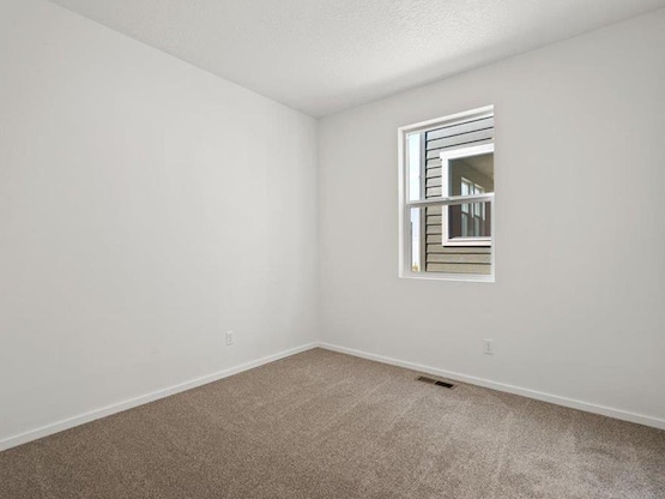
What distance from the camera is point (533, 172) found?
9.54ft

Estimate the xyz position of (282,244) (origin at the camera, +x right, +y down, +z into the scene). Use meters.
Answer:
(-0.55, -0.06, 3.95)

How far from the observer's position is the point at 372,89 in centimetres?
360

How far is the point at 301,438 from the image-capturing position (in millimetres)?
2250

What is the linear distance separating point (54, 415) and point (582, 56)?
4332mm

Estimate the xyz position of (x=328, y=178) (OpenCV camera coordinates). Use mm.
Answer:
(-48, -834, 4289)

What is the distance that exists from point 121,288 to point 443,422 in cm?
244

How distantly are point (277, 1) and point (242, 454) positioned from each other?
2736 mm

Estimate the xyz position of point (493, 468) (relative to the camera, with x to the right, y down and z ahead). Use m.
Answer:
(0.84, 1.15, 1.97)

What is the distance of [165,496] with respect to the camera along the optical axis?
171 centimetres

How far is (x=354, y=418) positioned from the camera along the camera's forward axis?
99.3 inches

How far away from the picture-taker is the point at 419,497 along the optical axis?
5.69 feet

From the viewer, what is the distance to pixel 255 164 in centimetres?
365

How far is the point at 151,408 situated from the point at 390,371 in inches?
80.7

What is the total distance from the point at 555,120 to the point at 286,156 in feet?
8.13

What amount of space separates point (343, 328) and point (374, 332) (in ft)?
1.36

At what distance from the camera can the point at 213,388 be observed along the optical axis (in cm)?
304

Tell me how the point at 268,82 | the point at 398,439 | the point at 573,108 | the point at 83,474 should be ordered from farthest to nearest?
the point at 268,82 → the point at 573,108 → the point at 398,439 → the point at 83,474

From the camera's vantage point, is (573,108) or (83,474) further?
(573,108)

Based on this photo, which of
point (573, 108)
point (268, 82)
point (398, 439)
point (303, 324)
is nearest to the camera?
point (398, 439)

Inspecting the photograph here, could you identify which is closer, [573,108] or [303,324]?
[573,108]

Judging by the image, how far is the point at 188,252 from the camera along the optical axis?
3055 mm
